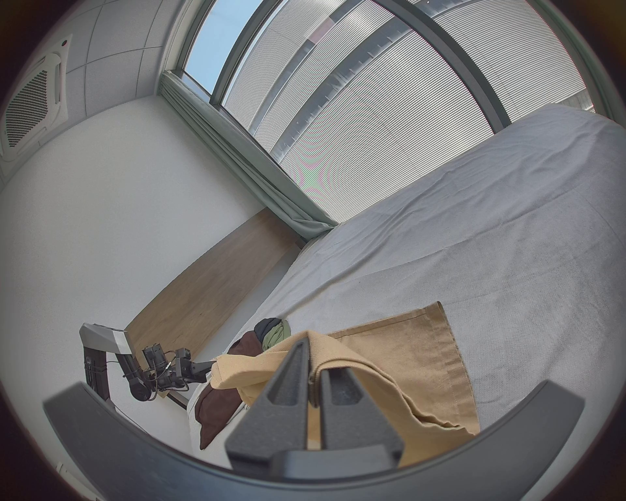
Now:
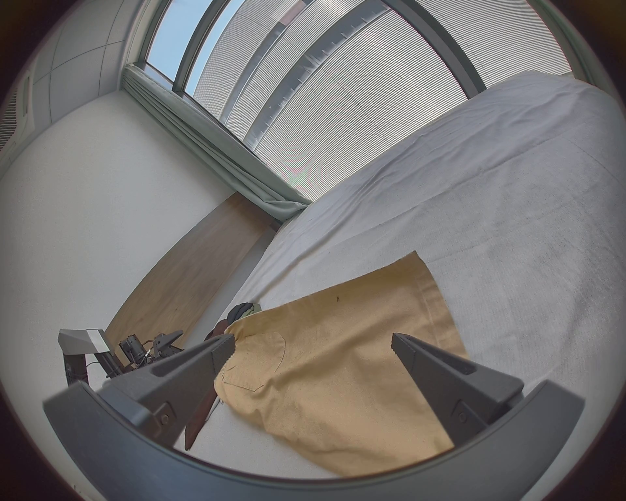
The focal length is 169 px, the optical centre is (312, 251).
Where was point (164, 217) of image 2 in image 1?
[197, 225]
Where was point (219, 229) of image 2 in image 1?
[248, 242]
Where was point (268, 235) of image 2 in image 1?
[293, 251]
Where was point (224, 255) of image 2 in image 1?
[251, 267]
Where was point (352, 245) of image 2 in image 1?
[382, 278]
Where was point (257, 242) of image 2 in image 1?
[282, 258]
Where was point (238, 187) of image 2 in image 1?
[268, 203]
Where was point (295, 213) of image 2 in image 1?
[321, 233]
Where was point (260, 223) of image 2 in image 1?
[287, 240]
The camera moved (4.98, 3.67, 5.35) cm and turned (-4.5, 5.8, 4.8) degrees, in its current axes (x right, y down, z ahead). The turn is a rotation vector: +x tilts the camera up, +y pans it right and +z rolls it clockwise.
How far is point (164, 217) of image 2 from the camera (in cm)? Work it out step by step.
Same point in image 1: (197, 225)
Lens distortion: too large to triangulate
Depth by eye ≈ 87.2 cm
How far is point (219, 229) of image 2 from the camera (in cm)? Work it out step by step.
Same point in image 1: (248, 242)
Lens distortion: too large to triangulate
Depth by eye ≈ 108.4 cm
